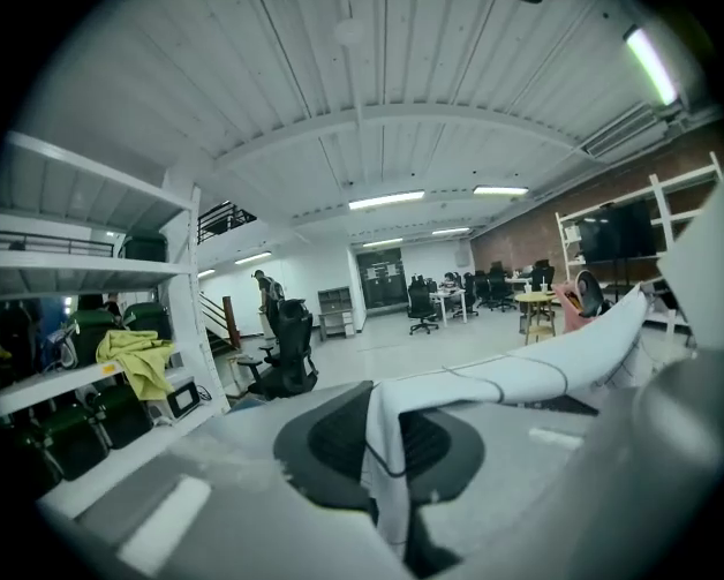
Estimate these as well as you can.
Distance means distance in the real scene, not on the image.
Compute the norm of the vector from the spot at pixel [440, 142] to the spot at pixel [354, 180].

about 1.37 meters

Compute the depth of the spot at pixel [256, 391] in camera coordinates.

about 1.24 meters

What's the camera's distance to the spot at pixel [354, 180]?

about 2.48 meters

From where this photo was taken, how far away is the spot at pixel [293, 352]?

about 1.32 meters

Hey, which is nearer the camera, the spot at pixel [432, 216] or the spot at pixel [510, 332]?

the spot at pixel [510, 332]

